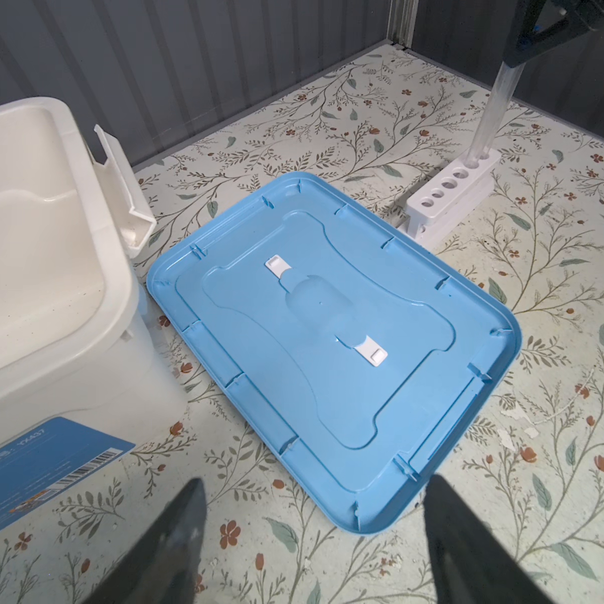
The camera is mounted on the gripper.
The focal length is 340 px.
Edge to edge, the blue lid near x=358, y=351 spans 13.4 in.
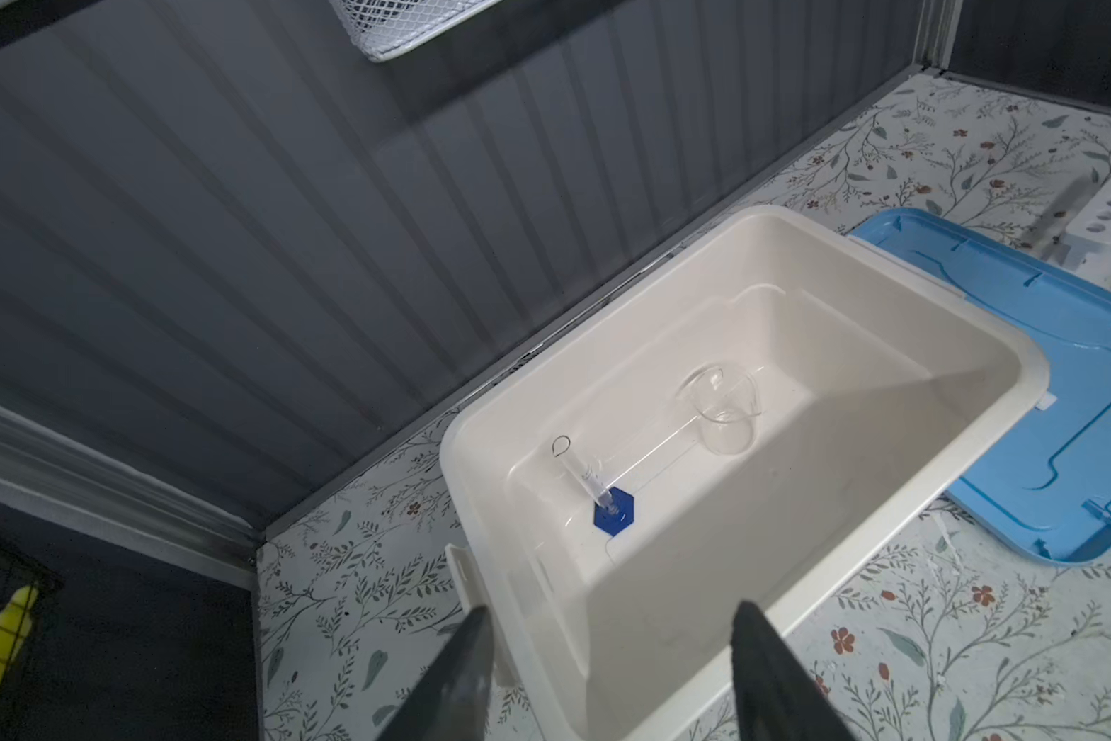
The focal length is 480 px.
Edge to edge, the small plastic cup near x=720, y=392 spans 2.5 in.
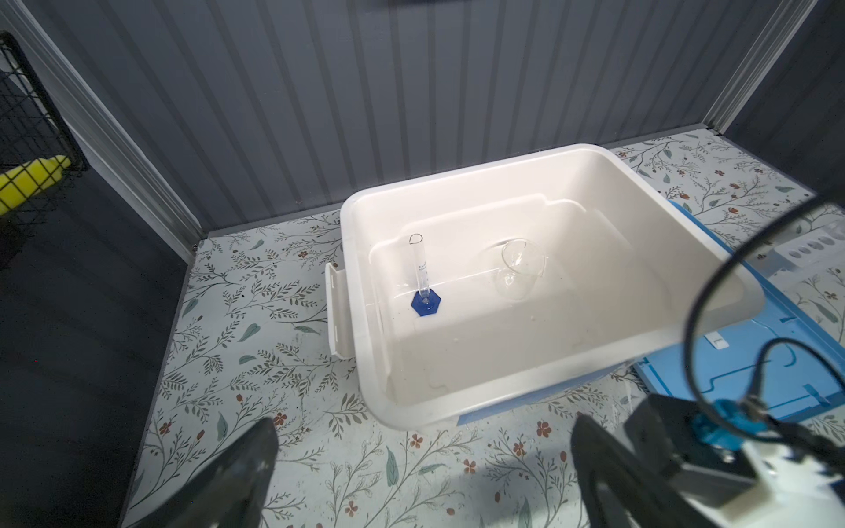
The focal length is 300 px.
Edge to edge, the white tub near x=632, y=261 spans 12.8 in.
